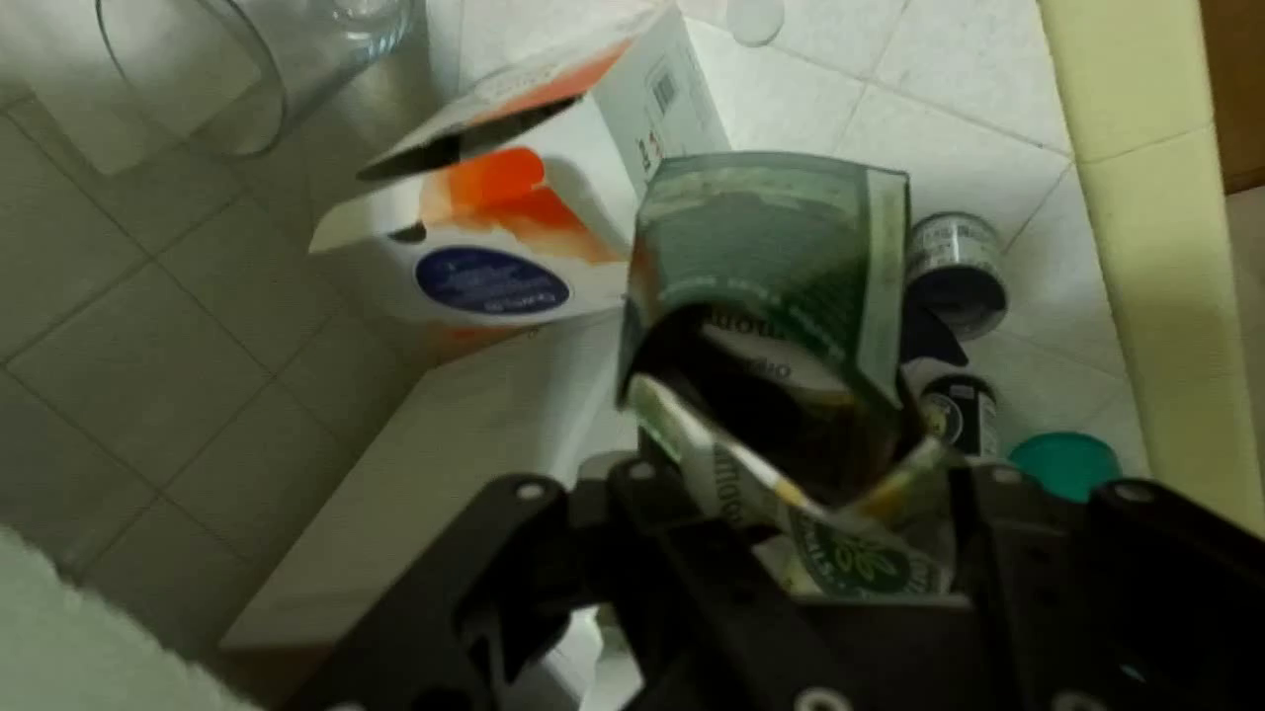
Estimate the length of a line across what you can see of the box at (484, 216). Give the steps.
Physical size ~ 20.9 cm
Edges: (332, 276), (720, 124)
Apparent size = sqrt((720 - 332)**2 + (276 - 124)**2) = 417 px
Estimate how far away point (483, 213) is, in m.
0.269
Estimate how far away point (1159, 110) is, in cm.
33.0
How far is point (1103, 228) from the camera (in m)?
0.373
